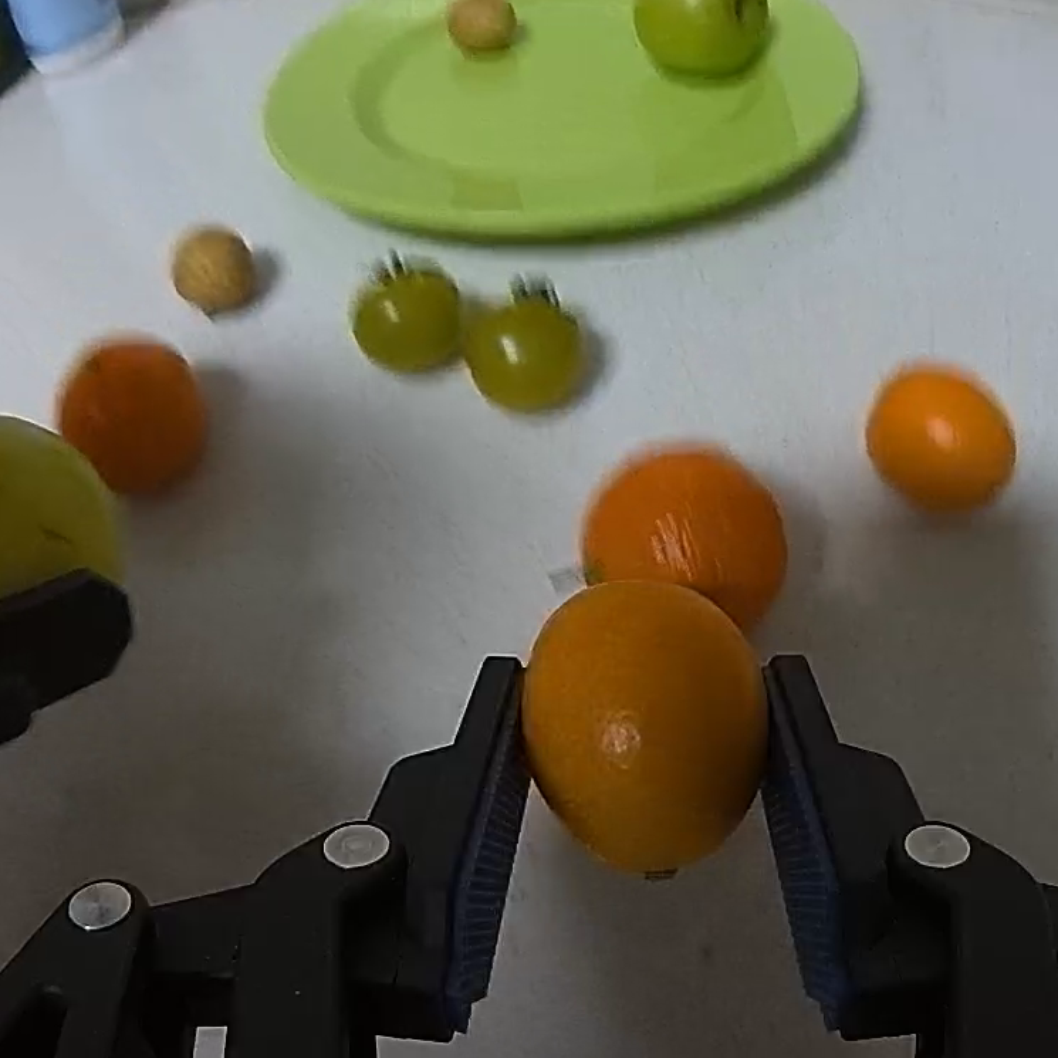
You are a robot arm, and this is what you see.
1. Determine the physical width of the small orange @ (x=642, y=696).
Just about 2.9 cm.
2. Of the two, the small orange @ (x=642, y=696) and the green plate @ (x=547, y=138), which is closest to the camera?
The small orange is closer.
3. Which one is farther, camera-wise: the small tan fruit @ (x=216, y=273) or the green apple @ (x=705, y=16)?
The green apple, by depth.
